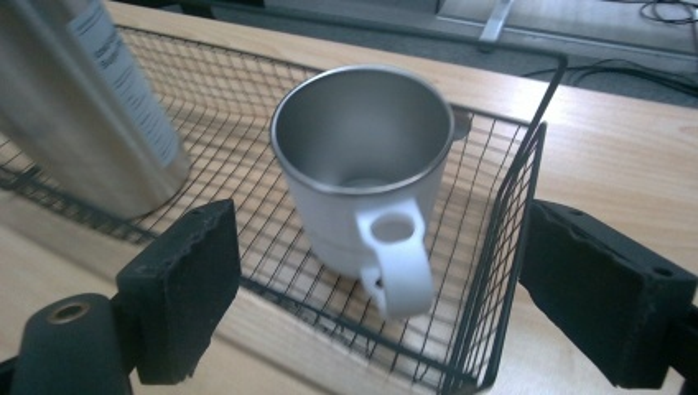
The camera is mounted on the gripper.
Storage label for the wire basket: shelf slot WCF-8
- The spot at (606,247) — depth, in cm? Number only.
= 7.1
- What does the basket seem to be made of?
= Dark metal wire
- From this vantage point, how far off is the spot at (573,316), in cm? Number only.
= 7.8
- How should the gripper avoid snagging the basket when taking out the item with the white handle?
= Lift it straight up until it is clear of the basket's rim before moving it sideways.
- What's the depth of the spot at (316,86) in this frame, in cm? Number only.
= 19.5
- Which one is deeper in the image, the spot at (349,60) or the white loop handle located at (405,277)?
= spot at (349,60)
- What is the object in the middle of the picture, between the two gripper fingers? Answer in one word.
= Mug
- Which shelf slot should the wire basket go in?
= The wire basket should go in shelf slot WCF-8.
